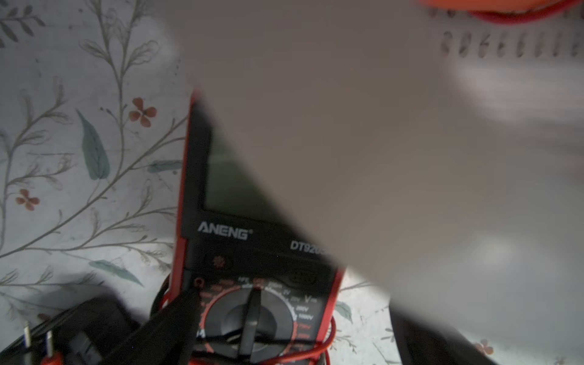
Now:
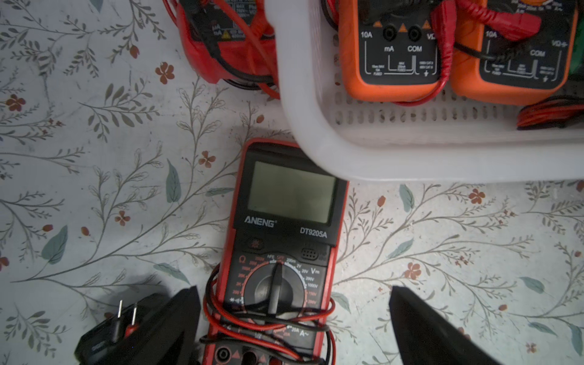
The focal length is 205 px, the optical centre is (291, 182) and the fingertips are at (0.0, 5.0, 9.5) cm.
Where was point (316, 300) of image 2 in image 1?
[310, 333]
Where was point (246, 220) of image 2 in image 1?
[201, 228]
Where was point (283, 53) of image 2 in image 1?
out of view
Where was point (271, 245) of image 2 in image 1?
[243, 264]
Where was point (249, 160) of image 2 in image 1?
[200, 128]
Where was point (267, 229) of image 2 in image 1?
[237, 242]
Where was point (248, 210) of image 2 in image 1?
[205, 211]
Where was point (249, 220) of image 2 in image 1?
[205, 228]
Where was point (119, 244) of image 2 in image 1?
[34, 235]
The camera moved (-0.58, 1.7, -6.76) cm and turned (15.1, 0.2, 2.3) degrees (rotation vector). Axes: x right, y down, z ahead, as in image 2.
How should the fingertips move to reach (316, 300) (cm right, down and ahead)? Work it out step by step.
Match in image 1: (310, 333)
Lens distortion: small
Corrected for the turn = (310, 333) rotated by (-15.1, -0.2, -2.3) degrees = (324, 438)
Disparity in y = 438 − 300 = 138 px
Pixels from centre = 438 − 182 = 256 px
Depth = (focal length × move down − pixels from centre × move ahead) ÷ disparity = (205 × 1.7 − 256 × (-6.76)) ÷ 138 = (348.5 − (-1730.56)) ÷ 138 = 2079.06 ÷ 138 = 15.1 cm
Right of the camera ≈ 1.9 cm
Down from the camera ≈ 8.2 cm
From the fingertips = (right, down, depth) − fingertips = (1.9, 8.2, 15.1) − (0.0, 5.0, 9.5) = (1.9, 3.2, 5.6) cm
Between the fingers? no
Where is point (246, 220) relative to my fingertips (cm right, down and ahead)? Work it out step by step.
Match in image 1: (201, 228)
Lens distortion: small
Corrected for the turn = (201, 228) rotated by (-15.1, -0.2, -2.3) degrees = (194, 294)
Disparity in y = 294 − 220 = 74 px
Pixels from centre = 294 − 182 = 112 px
Depth = (focal length × move down − pixels from centre × move ahead) ÷ disparity = (205 × 1.7 − 112 × (-6.76)) ÷ 74 = (348.5 − (-757.12)) ÷ 74 = 1105.62 ÷ 74 = 14.9 cm
Right of the camera ≈ -3.3 cm
Down from the camera ≈ 2.6 cm
From the fingertips = (right, down, depth) − fingertips = (-3.3, 2.6, 14.9) − (0.0, 5.0, 9.5) = (-3.3, -2.4, 5.4) cm
Between the fingers? no
